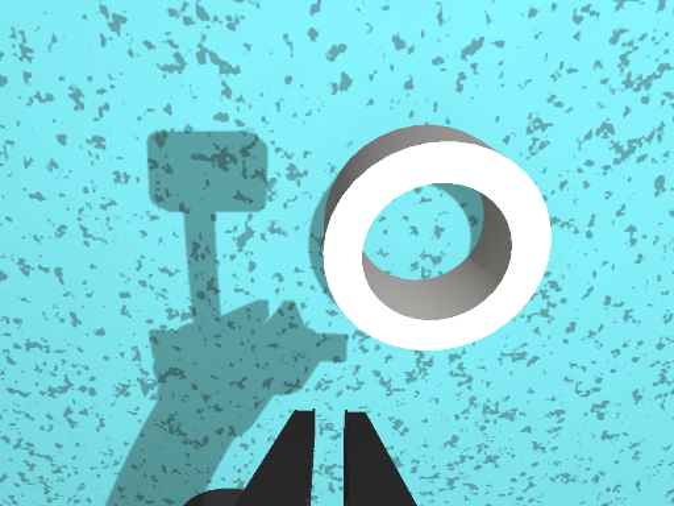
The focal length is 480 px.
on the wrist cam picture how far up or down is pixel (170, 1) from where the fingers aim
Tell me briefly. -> That's 11.9 cm up, gripper frame.
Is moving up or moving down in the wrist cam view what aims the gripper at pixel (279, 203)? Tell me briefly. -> Needs to go up.
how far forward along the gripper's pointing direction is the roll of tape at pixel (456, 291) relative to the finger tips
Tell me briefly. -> 13.3 cm forward.
